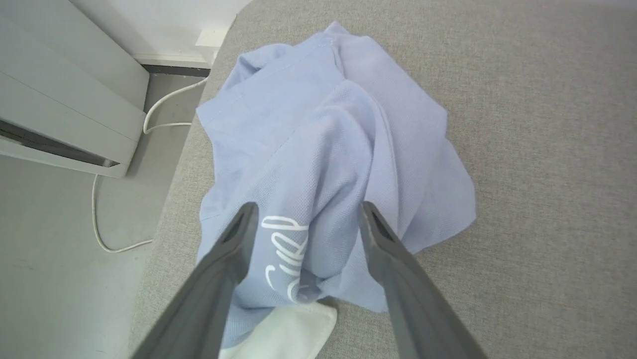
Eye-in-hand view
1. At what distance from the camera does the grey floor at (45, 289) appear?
651 millimetres
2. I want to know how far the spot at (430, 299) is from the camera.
60 millimetres
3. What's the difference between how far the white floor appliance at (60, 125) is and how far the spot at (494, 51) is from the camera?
261 millimetres
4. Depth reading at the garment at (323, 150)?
143 millimetres
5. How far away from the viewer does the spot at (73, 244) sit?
677 millimetres
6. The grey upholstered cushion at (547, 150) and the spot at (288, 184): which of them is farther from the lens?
the grey upholstered cushion at (547, 150)
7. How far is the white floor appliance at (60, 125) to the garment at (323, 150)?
660 millimetres
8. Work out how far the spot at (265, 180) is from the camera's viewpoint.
149 millimetres
